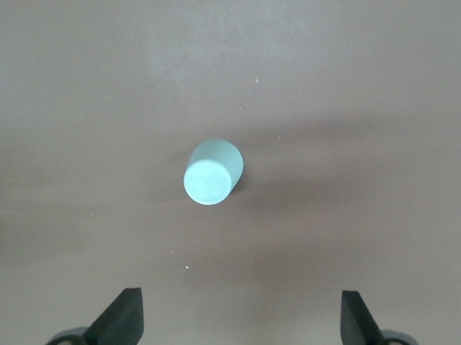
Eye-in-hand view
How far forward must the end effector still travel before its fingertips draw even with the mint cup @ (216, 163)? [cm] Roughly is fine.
24
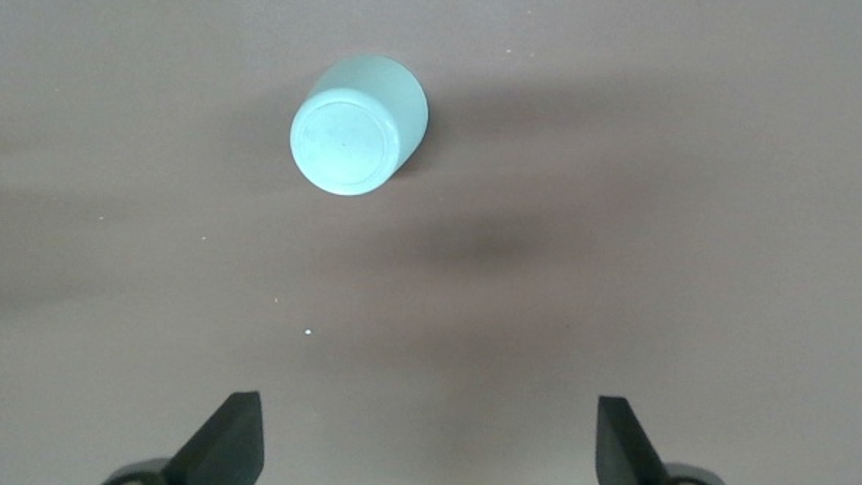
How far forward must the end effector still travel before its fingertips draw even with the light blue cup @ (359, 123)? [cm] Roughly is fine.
13
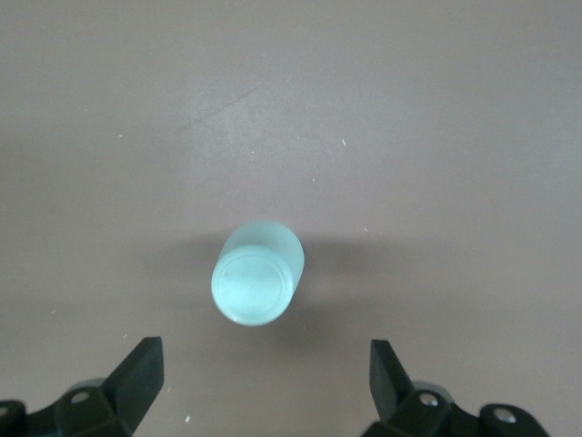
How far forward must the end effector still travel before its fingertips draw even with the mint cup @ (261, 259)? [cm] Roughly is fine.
8
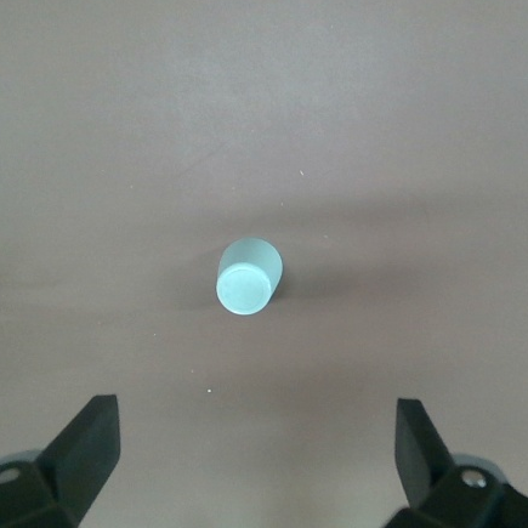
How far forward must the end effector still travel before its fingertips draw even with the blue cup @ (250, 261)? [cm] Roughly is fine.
33
